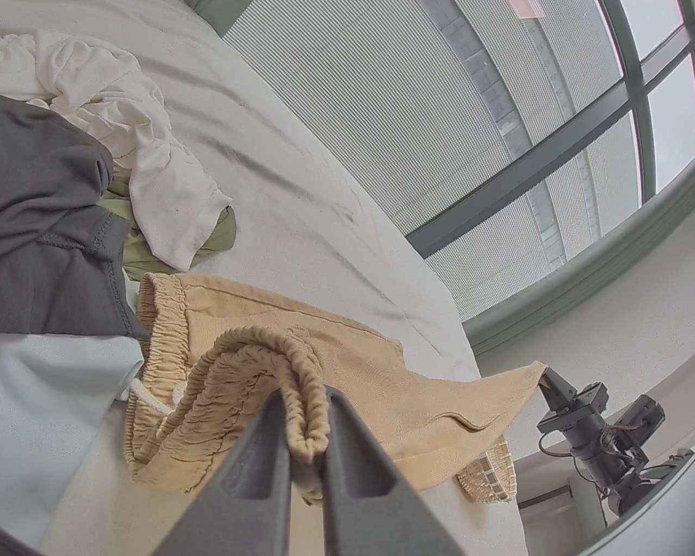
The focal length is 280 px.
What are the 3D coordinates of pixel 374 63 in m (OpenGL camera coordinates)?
(0.135, 0.834, -0.932)

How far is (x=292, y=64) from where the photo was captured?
0.890 meters

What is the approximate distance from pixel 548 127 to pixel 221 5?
1566 millimetres

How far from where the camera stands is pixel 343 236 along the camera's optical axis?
0.603 m

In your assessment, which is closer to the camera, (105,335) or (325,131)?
(105,335)

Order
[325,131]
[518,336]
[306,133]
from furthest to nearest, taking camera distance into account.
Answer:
[518,336], [325,131], [306,133]

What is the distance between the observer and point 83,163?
0.397ft

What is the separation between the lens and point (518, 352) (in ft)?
6.094

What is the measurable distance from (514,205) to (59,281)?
5.426ft

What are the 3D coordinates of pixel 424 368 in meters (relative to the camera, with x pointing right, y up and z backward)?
(0.175, -0.202, -0.627)

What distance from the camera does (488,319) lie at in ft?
5.727

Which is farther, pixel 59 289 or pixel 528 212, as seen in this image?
pixel 528 212

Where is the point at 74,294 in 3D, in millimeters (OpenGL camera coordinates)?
(-152, -15, -115)

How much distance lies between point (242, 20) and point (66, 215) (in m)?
1.134

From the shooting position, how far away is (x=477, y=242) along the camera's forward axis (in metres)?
1.473

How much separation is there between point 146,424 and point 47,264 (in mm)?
106

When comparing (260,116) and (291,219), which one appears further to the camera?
(260,116)

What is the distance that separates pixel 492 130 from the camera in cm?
117.4

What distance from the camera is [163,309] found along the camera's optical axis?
165 mm

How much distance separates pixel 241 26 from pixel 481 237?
4.891 ft

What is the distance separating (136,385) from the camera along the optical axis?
13.2cm

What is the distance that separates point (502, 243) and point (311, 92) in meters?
1.259

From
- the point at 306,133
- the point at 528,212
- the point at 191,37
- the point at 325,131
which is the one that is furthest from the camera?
the point at 528,212
